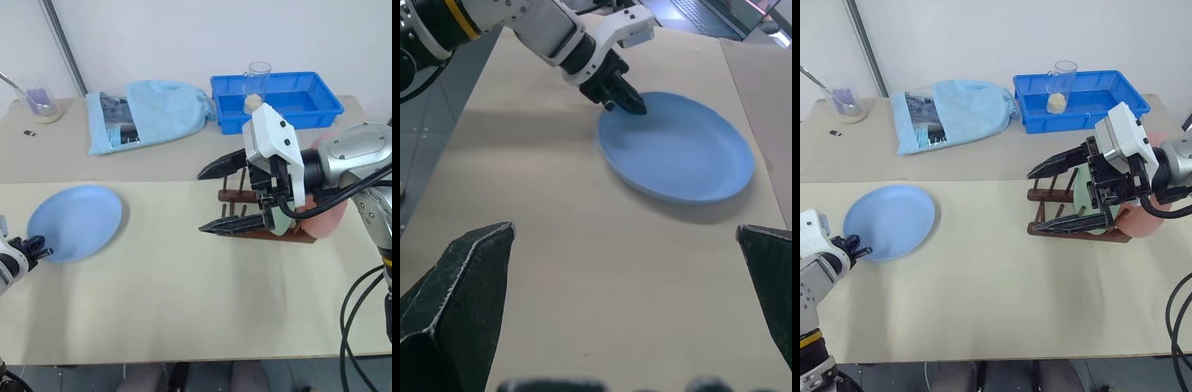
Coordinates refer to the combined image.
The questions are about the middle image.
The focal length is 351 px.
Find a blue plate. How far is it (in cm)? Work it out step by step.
Position in the image: (677, 149)
Endpoints: (599, 120), (751, 178)
Span in pixels = sqrt((751 - 599)^2 + (178 - 120)^2) = 163 px
Actual span: about 19.2 cm
Depth = focal length * actual span / span in pixels = 351 * 19.2 / 163 = 41.3 cm
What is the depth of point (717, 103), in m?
0.528
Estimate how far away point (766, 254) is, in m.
0.088
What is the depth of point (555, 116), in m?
0.439
